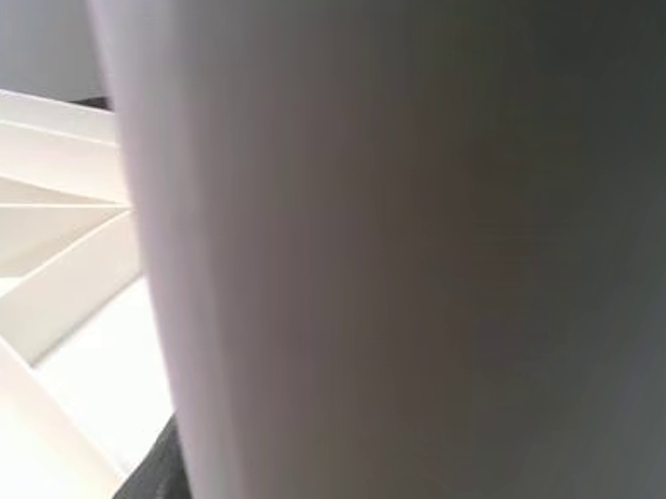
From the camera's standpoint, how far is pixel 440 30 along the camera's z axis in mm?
38

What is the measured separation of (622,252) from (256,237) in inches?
0.90

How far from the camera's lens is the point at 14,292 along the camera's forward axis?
0.255m

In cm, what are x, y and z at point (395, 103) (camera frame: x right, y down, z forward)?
(0.4, -0.8, 4.0)

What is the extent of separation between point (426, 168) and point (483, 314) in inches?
0.40

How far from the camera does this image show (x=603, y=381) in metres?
0.045

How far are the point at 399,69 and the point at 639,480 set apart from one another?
0.034 meters

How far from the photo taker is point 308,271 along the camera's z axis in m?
0.044

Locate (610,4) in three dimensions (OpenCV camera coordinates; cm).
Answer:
(1.5, -1.3, 3.7)

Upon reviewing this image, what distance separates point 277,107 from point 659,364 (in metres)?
0.030

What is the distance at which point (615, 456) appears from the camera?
0.048 metres

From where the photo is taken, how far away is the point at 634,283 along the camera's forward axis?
4.3 centimetres

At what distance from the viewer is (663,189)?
0.041m

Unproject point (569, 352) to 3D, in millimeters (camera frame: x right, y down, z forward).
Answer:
(16, 7, 45)

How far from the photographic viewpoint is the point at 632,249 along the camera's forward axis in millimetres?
42

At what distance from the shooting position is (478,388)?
4.6 centimetres
